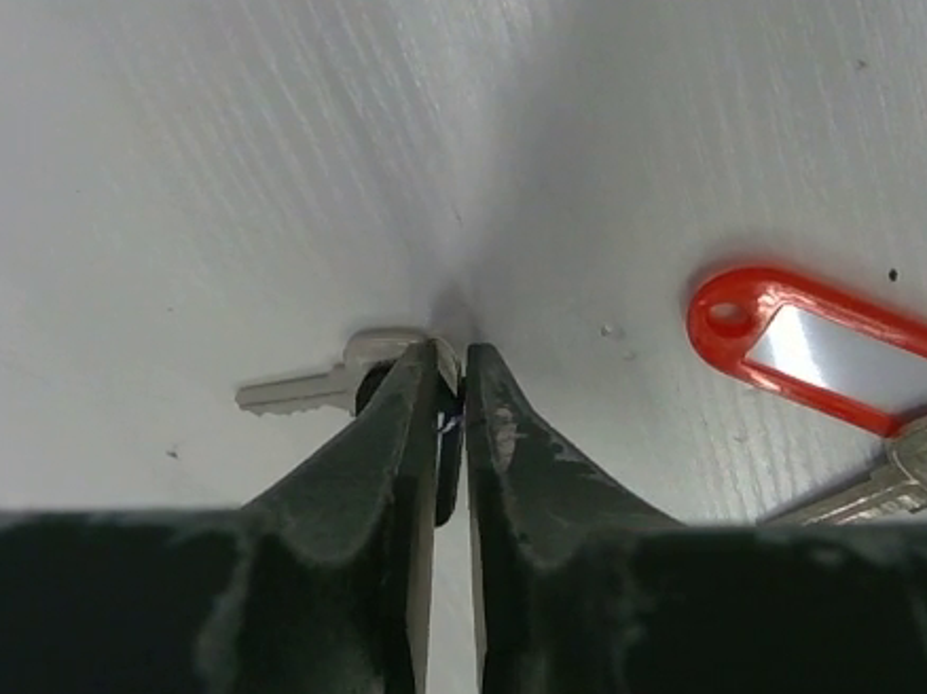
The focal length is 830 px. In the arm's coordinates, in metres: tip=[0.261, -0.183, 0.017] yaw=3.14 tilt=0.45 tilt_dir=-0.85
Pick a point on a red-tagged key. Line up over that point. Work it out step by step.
Red-tagged key: pixel (845, 356)
Going straight down, the gripper lands at: (452, 353)
Error right in the picture ≈ 0.064 m
Error up in the picture ≈ 0.014 m
Picture right, in the arm's axes = (cos(yaw), sin(yaw)) = (cos(3.14), sin(3.14)) = (-1.000, 0.002)
Picture up, in the arm's axes = (-sin(yaw), cos(yaw)) = (-0.002, -1.000)
Move = error right × picture right + error up × picture up = 0.064 × (-1.000, 0.002) + 0.014 × (-0.002, -1.000) = (-0.064, -0.014) m
New position = tip + move = (0.261, -0.183) + (-0.064, -0.014) = (0.197, -0.197) m
Length of the move = √((-0.064)² + (-0.014)²) = 0.066 m
Lined up before the move (within 0.02 m)? 0.066 ≥ 0.02, so no
